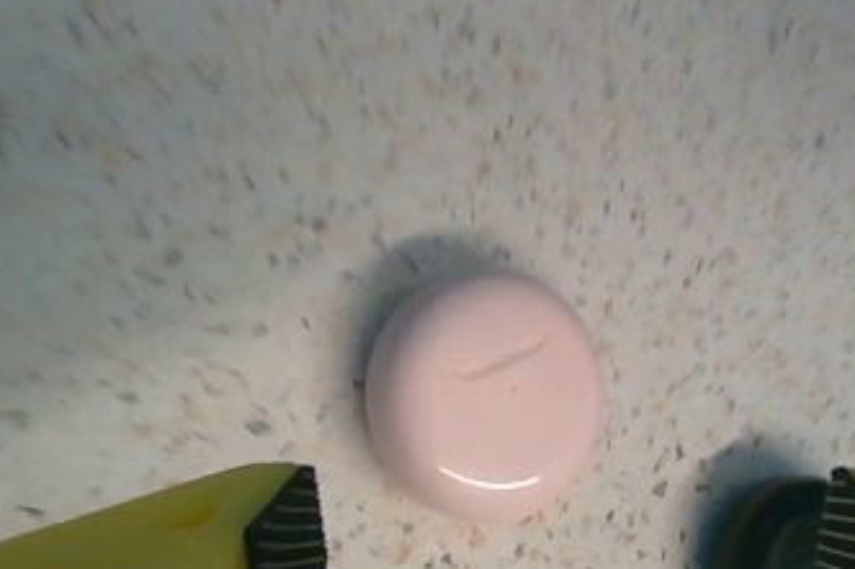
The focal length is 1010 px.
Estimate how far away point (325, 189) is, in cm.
20.6
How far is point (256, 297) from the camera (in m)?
0.193
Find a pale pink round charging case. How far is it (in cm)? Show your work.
Location: (482, 382)
Opposite edges: (484, 276), (484, 521)
Size in the image = 521 − 276 = 245 px
Real size ≈ 4.6 cm
Distance from the camera = focal length × real size / size in the image = 1010 × 4.6 / 245 = 19.0 cm
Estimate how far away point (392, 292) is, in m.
0.208
